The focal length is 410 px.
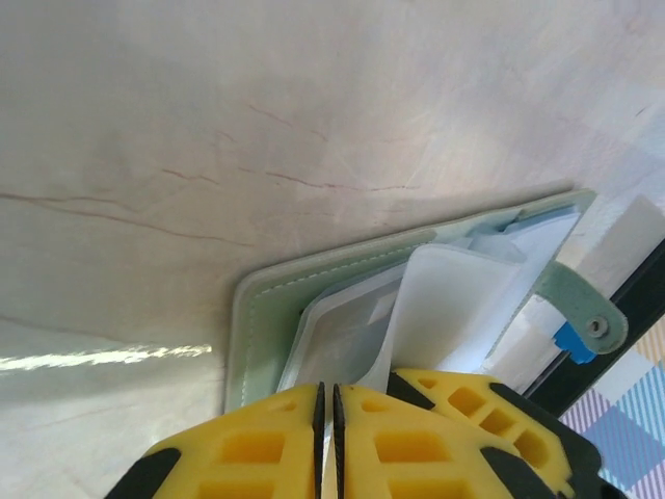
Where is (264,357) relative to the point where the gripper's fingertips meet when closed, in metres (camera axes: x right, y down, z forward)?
(-0.016, -0.009, 0.010)

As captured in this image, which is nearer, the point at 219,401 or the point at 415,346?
the point at 219,401

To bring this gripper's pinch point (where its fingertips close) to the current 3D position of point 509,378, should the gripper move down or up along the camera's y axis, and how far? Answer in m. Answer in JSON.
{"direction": "down", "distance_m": 0.079}

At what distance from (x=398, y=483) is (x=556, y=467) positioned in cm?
9.3

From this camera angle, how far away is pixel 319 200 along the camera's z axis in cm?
8.3

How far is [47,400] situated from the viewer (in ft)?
0.238

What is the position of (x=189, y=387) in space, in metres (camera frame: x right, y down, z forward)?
(-0.032, 0.032, 0.095)

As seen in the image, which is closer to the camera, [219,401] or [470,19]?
[470,19]

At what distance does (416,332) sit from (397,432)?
7.5cm

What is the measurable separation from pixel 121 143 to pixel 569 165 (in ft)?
0.494

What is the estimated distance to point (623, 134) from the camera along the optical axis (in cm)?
16.1

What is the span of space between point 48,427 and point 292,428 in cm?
4.8

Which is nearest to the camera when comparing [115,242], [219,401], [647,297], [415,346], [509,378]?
[115,242]

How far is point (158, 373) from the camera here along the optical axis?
86mm

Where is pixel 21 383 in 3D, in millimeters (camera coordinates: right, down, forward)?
(-51, 22, 67)

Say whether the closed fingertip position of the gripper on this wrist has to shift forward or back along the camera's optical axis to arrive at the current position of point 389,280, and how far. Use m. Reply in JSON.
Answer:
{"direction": "forward", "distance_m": 0.022}

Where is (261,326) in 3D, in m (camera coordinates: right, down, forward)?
(-0.015, 0.018, 0.094)

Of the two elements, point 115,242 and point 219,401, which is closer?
point 115,242

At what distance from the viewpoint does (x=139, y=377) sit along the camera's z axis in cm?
8.3

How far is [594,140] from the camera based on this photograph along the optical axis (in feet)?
0.484

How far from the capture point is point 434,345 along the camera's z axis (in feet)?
0.500

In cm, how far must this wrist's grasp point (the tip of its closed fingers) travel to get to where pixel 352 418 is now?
2.2

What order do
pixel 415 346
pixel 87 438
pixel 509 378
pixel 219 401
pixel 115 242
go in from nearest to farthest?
pixel 115 242 → pixel 87 438 → pixel 219 401 → pixel 415 346 → pixel 509 378

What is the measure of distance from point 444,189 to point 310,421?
0.223ft

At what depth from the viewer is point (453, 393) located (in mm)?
144

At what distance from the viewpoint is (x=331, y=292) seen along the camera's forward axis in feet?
0.328

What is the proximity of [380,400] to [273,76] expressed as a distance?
6.1cm
